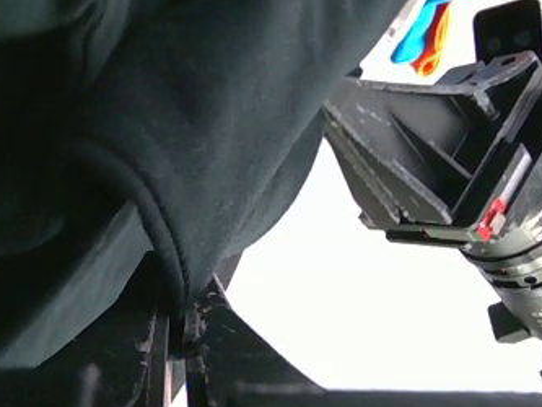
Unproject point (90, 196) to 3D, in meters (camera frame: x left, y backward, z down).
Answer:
(0.037, -0.125, -0.001)

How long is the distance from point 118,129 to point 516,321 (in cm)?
31.4

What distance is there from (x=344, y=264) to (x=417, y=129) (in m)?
0.54

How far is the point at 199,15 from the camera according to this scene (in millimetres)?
143

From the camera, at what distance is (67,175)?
4.68 inches

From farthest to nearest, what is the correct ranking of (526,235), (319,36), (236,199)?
1. (526,235)
2. (319,36)
3. (236,199)

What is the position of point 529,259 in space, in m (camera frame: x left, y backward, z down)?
(-0.124, -0.326, 0.027)

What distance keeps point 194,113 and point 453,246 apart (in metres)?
0.20

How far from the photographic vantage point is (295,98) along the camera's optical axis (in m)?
0.16

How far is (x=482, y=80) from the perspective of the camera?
1.005ft

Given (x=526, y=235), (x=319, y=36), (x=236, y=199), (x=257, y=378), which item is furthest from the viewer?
(x=526, y=235)

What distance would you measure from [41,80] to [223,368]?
0.187 ft

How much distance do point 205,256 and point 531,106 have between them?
23.6cm

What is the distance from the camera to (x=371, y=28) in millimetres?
191

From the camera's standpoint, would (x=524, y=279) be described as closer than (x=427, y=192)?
No

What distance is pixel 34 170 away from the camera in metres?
0.11

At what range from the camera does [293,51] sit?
0.535ft

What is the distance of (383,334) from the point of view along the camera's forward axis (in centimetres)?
83.2

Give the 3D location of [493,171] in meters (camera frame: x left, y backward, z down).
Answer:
(-0.097, -0.292, -0.014)

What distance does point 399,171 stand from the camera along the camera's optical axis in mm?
278

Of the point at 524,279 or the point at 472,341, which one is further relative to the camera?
the point at 472,341

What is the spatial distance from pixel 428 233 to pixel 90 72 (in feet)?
0.70

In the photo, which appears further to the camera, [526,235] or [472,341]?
[472,341]
